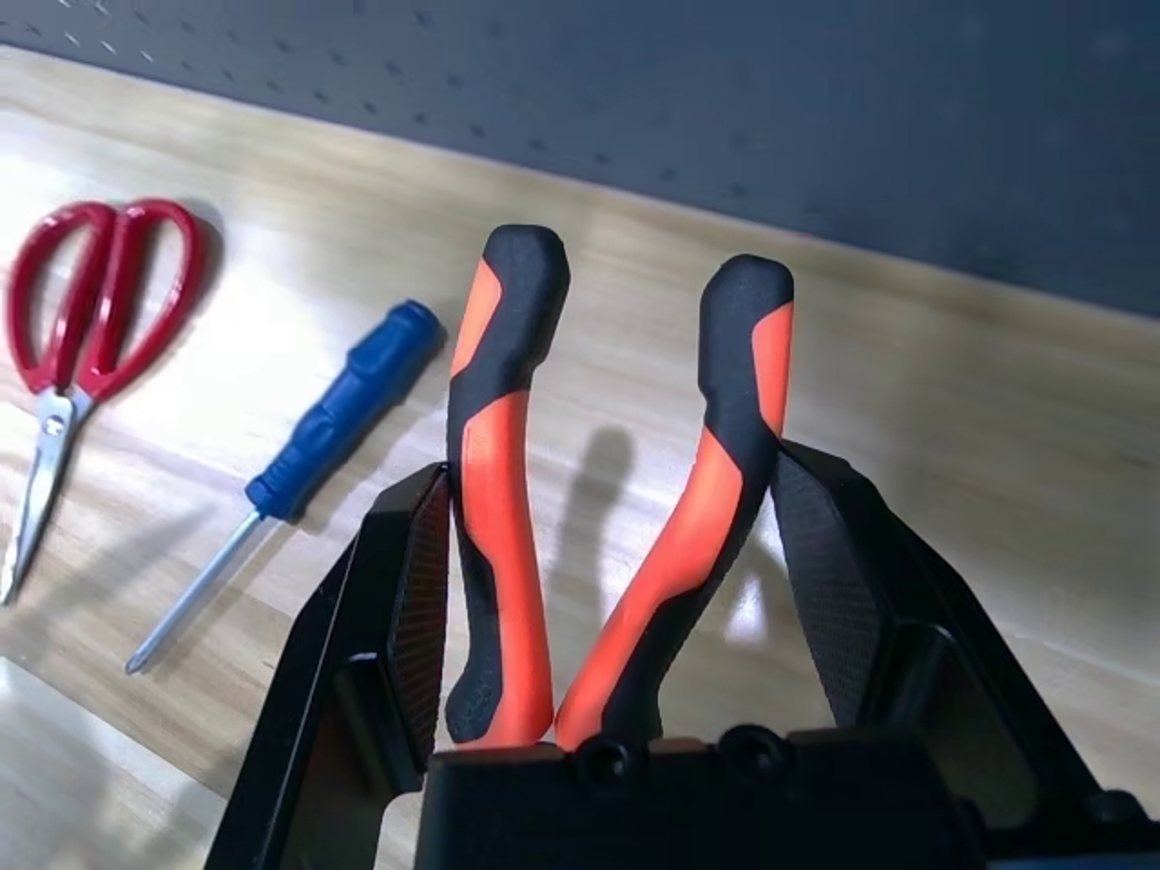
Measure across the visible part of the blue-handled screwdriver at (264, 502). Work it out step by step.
True size ≈ 15.6 cm
Edge pixels: (125, 664), (430, 311)
Size in the image = √((430 - 125)² + (664 - 311)²) = 467 px
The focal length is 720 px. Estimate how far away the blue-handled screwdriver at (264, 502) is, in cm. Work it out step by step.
Depth = focal length × true size / size in the image = 720 × 15.6 / 467 = 24.1 cm
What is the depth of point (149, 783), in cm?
22.3
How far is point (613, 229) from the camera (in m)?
0.26
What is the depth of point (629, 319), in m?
0.25
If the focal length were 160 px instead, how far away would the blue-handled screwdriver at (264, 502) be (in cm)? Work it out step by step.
Depth = focal length × true size / size in the image = 160 × 15.6 / 467 = 5.3 cm
